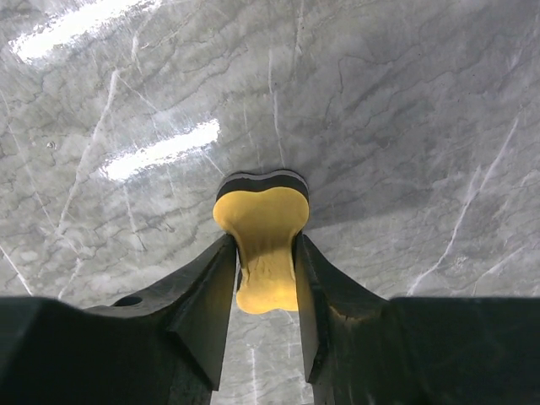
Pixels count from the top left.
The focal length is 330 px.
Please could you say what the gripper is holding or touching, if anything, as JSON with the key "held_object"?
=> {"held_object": "yellow and black eraser-like object with a narrow waist"}
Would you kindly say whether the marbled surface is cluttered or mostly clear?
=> The marbled surface is mostly clear.
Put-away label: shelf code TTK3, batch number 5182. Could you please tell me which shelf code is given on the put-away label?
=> Shelf code TTK3
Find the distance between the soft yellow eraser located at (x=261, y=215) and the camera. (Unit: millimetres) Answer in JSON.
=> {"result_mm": 131}
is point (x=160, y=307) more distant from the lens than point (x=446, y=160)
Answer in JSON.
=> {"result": false}
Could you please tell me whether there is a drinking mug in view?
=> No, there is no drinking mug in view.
